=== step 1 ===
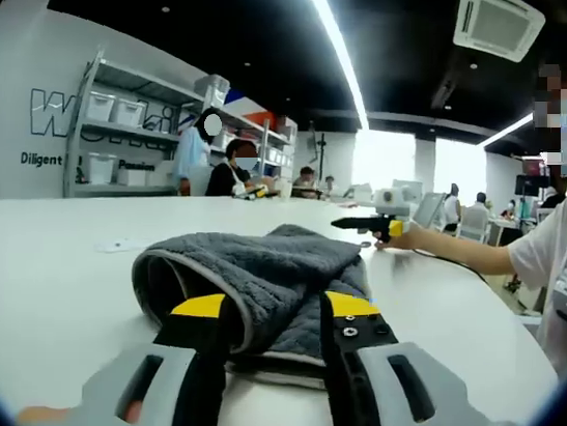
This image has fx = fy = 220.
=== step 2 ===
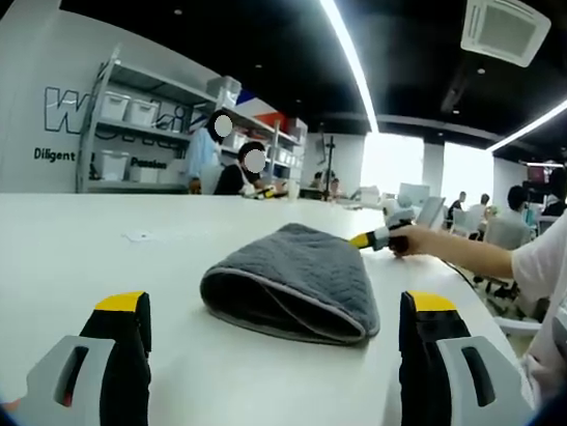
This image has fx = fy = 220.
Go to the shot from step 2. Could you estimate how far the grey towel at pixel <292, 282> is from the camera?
I'd estimate 0.17m.
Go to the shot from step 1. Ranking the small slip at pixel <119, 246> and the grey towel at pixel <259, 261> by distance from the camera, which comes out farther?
Looks like the small slip.
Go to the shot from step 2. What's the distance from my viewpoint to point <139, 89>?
The camera is 1.91m from point <139, 89>.
